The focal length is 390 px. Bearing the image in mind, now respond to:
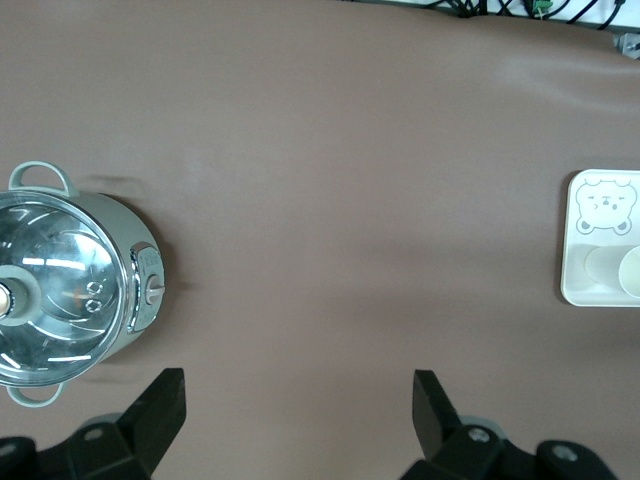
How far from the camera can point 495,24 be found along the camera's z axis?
595 millimetres

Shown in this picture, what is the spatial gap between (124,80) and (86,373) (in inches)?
18.08

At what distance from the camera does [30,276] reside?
0.433 m

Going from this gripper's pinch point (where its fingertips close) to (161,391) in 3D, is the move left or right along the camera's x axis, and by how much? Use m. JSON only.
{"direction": "left", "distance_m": 0.044}

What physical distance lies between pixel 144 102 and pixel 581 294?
2.472 ft

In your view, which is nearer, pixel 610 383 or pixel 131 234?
pixel 131 234

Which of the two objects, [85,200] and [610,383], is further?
[610,383]

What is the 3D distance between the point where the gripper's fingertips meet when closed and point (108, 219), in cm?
42.8

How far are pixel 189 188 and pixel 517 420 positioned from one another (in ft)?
2.163

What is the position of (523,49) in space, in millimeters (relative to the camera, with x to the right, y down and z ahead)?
(313, -304, 600)

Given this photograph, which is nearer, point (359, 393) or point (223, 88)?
point (223, 88)

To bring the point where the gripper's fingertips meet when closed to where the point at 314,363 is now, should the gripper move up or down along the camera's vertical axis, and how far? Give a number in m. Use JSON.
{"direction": "down", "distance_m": 0.130}

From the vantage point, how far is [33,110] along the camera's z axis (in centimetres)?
57.4

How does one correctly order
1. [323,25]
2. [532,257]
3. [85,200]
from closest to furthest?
[85,200], [323,25], [532,257]

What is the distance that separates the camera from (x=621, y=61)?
1.995 feet

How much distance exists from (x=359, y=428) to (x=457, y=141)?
491 millimetres

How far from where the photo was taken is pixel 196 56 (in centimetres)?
57.9

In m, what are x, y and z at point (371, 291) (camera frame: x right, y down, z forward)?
(0.077, 0.075, 0.620)

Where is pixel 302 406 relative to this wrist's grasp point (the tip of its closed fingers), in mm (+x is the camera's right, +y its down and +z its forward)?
(-24, 202, 466)

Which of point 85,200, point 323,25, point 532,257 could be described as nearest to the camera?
point 85,200

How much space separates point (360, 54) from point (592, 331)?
23.23 inches

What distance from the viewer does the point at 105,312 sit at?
1.770 feet

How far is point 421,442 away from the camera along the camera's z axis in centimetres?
13.6

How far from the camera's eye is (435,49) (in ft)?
1.948

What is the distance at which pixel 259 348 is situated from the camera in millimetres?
619

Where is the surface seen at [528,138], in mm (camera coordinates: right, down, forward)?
(326, -168, 612)

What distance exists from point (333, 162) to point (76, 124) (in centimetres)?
39.2
